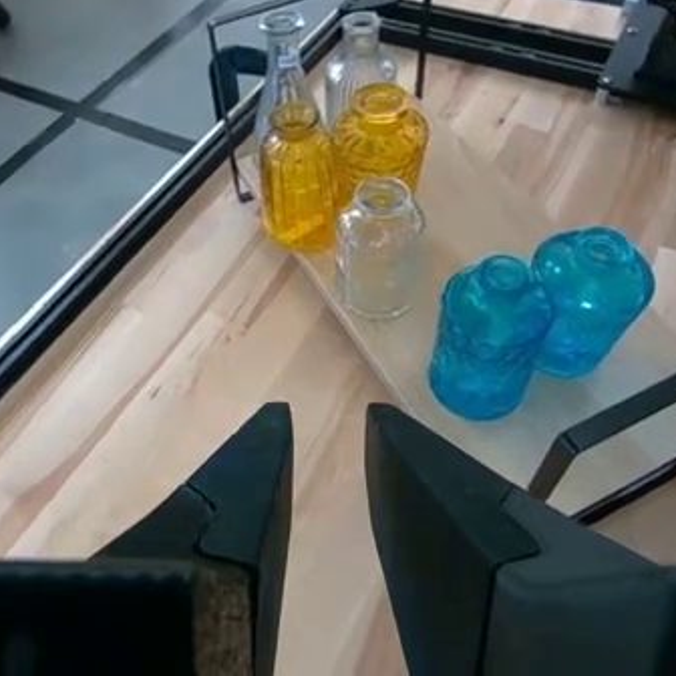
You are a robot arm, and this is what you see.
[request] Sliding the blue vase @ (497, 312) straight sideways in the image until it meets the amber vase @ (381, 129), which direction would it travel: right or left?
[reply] left
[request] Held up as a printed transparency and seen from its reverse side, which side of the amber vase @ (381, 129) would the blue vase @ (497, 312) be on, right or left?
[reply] left
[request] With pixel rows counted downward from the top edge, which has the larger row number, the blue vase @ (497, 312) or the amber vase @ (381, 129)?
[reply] the blue vase
